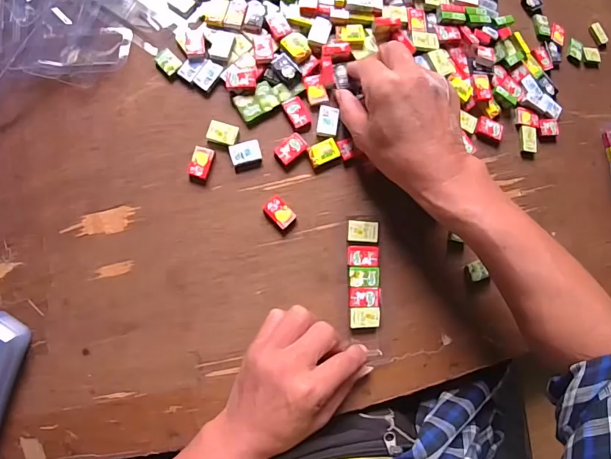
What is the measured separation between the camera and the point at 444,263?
395 mm

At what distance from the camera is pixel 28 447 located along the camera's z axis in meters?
0.351

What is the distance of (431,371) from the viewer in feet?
1.274

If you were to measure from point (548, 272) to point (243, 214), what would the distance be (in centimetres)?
24.8

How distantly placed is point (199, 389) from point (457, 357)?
0.235 meters

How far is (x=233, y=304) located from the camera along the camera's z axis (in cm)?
37.7

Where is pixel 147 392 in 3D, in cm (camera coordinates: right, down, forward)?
(-13.8, 14.5, 36.7)

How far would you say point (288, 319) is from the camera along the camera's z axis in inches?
13.56

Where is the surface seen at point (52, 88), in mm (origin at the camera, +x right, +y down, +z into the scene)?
(-234, -137, 365)

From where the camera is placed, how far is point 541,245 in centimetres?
29.4

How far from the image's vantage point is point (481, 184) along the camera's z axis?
317 mm

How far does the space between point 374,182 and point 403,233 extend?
0.050 m

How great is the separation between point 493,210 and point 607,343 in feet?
0.432

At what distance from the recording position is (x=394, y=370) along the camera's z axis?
15.18 inches

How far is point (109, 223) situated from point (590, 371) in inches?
15.77

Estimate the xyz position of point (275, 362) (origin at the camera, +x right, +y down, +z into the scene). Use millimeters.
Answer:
(-21, 97, 323)

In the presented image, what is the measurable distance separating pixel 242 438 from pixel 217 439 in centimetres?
2.2

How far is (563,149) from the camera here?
41.2cm
